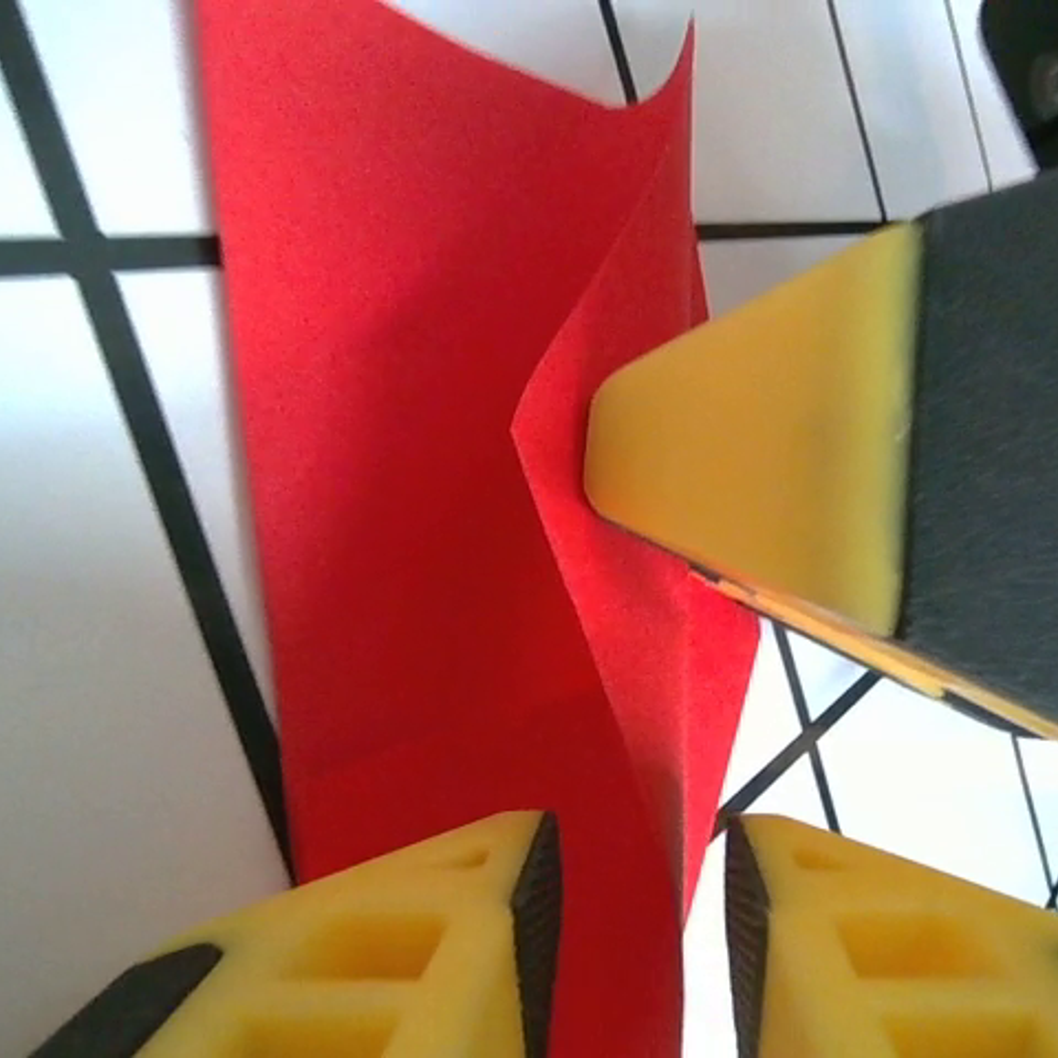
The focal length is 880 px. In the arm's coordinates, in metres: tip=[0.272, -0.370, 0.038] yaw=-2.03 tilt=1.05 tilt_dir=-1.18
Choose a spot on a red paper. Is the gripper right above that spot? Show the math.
Red paper: pixel (461, 236)
Where the gripper would land: (476, 834)
Gap right in the picture ~ -0.009 m
Gap up in the picture ~ 0.081 m
Picture right, in the arm's axes = (cos(yaw), sin(yaw)) = (cos(-2.03), sin(-2.03)) = (-0.443, -0.896)
Picture up, in the arm's axes = (-sin(yaw), cos(yaw)) = (0.896, -0.443)
Move = gap right * picture right + gap up * picture up = -0.009 * (-0.443, -0.896) + 0.081 * (0.896, -0.443) = (0.077, -0.028) m
New position = tip + move = (0.272, -0.370) + (0.077, -0.028) = (0.349, -0.398) m
Distance to move = sqrt(0.077**2 + (-0.028)**2) = 0.082 m
Lined up (within 0.02 m)? 0.082 >= 0.02, so no
